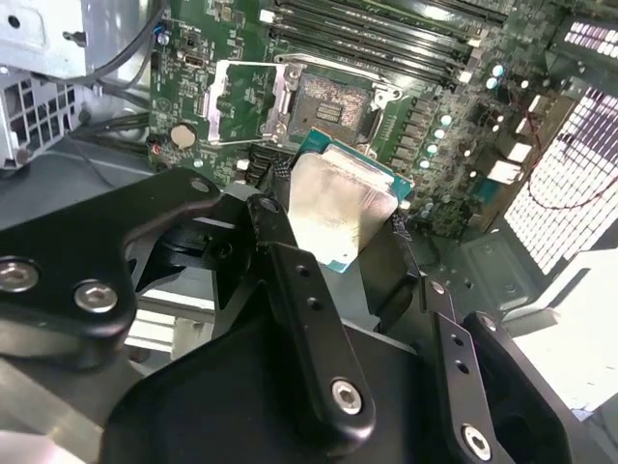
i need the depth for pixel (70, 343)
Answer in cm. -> About 5.5cm.
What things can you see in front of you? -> I can see a green circuit board with an open socket and memory slots, a processor chip in my black gripper, a round coin battery, cables and perforated metal panels.
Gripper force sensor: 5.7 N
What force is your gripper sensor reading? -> My gripper force sensor reads 5.7 N.
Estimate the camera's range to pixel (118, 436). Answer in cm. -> About 5.0cm.
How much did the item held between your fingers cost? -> I can't tell its price from a photo.
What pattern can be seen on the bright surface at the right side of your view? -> It has a grid of many small holes.
